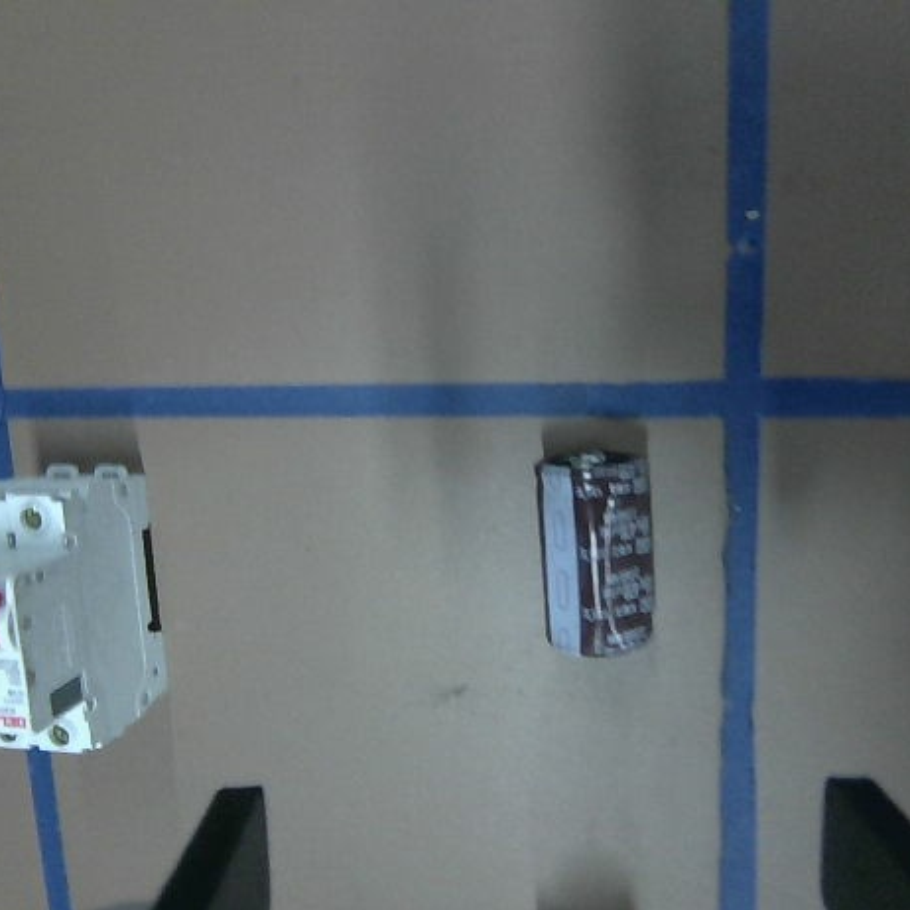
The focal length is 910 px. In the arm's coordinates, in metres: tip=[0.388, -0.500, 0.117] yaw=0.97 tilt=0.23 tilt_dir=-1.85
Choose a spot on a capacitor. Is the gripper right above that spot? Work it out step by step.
Capacitor: pixel (595, 554)
Going straight down, the gripper lands at: (584, 631)
Gap right in the picture ≈ 0.002 m
Gap up in the picture ≈ 0.022 m
Picture right, in the arm's axes = (cos(yaw), sin(yaw)) = (cos(0.97), sin(0.97)) = (0.565, 0.825)
Picture up, in the arm's axes = (-sin(yaw), cos(yaw)) = (-0.825, 0.565)
Move = gap right * picture right + gap up * picture up = 0.002 * (0.565, 0.825) + 0.022 * (-0.825, 0.565) = (-0.017, 0.014) m
Target = tip + move = (0.388, -0.500) + (-0.017, 0.014) = (0.371, -0.486) m
Distance to move = sqrt((-0.017)^2 + 0.014^2) = 0.022 m
Lined up (within 0.02 m)? 0.022 >= 0.02, so no
